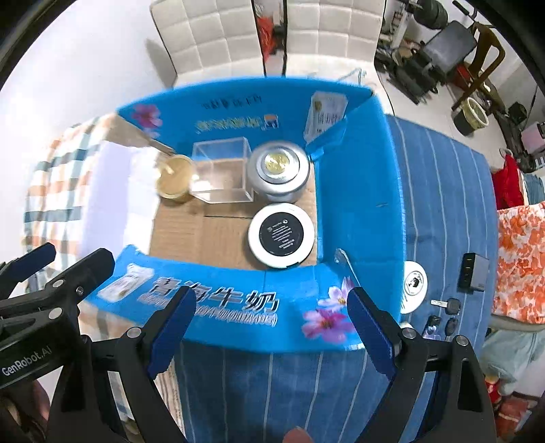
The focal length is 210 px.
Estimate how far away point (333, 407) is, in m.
0.232
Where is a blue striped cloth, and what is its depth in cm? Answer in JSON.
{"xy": [235, 396], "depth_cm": 24.7}
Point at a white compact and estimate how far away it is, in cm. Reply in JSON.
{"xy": [281, 231], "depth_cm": 23.7}
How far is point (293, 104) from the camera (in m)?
0.204
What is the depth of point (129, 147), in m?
0.236
